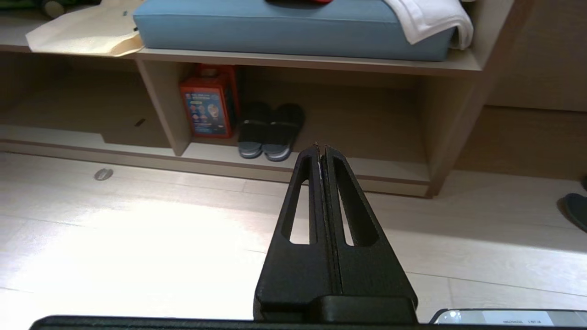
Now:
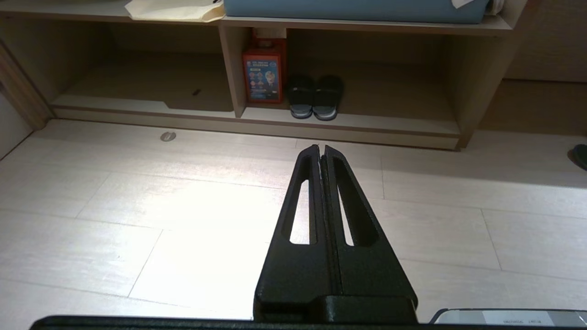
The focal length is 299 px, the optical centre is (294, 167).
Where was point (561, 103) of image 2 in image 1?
[553, 138]
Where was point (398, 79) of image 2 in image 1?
[368, 108]
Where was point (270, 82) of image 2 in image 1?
[215, 116]
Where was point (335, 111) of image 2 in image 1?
[289, 149]
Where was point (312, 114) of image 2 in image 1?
[261, 154]
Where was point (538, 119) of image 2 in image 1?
[526, 158]
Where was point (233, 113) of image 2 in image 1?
[172, 151]
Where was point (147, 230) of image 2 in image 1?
[49, 300]
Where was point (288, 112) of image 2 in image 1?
[235, 149]
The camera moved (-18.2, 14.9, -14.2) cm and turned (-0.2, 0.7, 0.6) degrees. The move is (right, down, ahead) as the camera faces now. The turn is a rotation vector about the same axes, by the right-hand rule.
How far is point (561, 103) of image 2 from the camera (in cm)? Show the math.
Same point in image 1: (553, 138)
Lens distortion: small
Without the rotation = (553, 138) rotated by (0.2, -0.7, -0.6) degrees = (546, 135)
Parallax in y = 135 - 103 = 32 px
Pixels from centre = 135 - 167 = -32 px
Depth = (focal length × move down - pixels from centre × move ahead) / parallax = (299 × 14.9 - (-32) × (-14.2)) / 32 = (4455.1 - 454.4) / 32 = 4000.7 / 32 = 125.0 cm
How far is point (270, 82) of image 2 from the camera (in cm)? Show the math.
Same point in image 1: (215, 116)
Lens distortion: small
Without the rotation = (215, 116) rotated by (0.2, -0.7, -0.6) degrees = (210, 116)
Parallax in x = 210 - 270 = -60 px
Pixels from centre = 210 - 294 = -84 px
Depth = (focal length × move right - pixels from centre × move ahead) / parallax = (299 × (-18.2) - (-84) × (-14.2)) / (-60) = (-5441.8 - 1192.8) / (-60) = -6634.6 / (-60) = 110.6 cm
